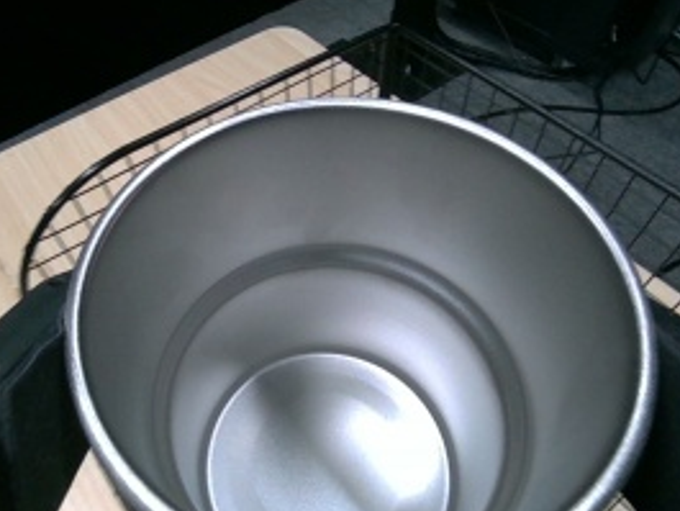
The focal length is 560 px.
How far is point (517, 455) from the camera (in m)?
0.087
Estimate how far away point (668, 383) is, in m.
0.064
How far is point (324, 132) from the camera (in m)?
0.089
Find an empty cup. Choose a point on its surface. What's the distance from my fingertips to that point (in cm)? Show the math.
Where the fingertips would meet: pixel (317, 286), depth ≈ 11.2 cm
Empty cup: pixel (360, 342), depth ≈ 11.9 cm
Ahead = object depth − fingertip depth = 11.9 − 11.2 = 0.7 cm
Right of the fingertips ≈ 1.0 cm
Down from the fingertips ≈ 1.2 cm
Straight-line distance = √(ahead² + right² + down²) = √(0.7² + 1.0² + 1.2²) = 1.7 cm
